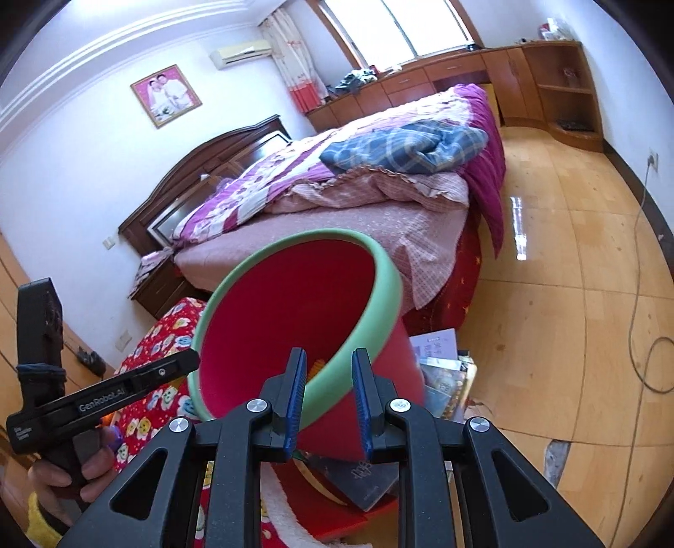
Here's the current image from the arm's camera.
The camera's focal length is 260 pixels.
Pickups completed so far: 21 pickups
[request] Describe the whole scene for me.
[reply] A bed with rumpled purple, white and plaid covers stands by a wall with a framed picture, and a window lets in light above low wooden cabinets. In front, a red tub with a green rim is near the black jaws of a gripper, with books or papers beside it. A hand holding another black gripper is at the left, and a cable runs along the tan floor on the right.
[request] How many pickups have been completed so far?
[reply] So far, 21 pickups have been completed.
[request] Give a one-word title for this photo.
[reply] Bedroom
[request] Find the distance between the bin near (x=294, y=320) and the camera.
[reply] The bin near (x=294, y=320) sits about 14.4 inches away.
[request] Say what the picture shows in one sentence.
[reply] The picture shows a red container with a pale green rim in front of a gripper's jaws, with an unmade bed behind it.
